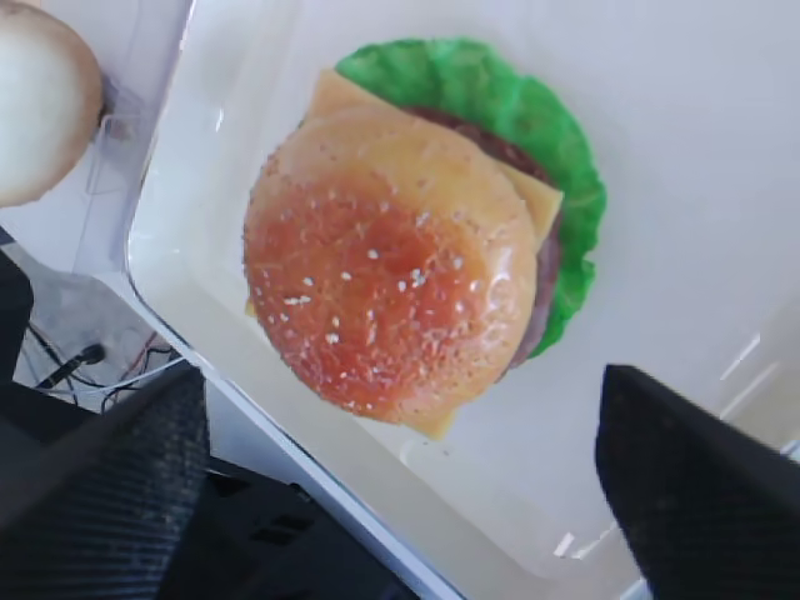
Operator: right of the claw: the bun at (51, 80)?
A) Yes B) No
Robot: B
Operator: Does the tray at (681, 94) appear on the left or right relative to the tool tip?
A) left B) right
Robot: B
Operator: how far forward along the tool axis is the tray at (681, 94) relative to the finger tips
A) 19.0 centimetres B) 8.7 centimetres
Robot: B
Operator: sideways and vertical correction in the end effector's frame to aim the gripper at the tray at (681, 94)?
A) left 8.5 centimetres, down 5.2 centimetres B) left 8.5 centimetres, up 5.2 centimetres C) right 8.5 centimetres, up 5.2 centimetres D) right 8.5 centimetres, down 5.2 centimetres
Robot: C
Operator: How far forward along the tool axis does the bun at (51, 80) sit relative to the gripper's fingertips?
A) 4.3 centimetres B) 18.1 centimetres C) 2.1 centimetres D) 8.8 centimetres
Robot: B
